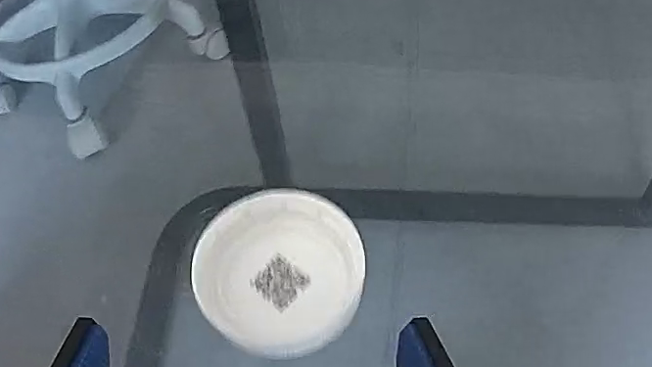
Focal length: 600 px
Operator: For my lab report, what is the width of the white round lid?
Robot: 40 mm.
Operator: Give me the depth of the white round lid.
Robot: 140 mm.
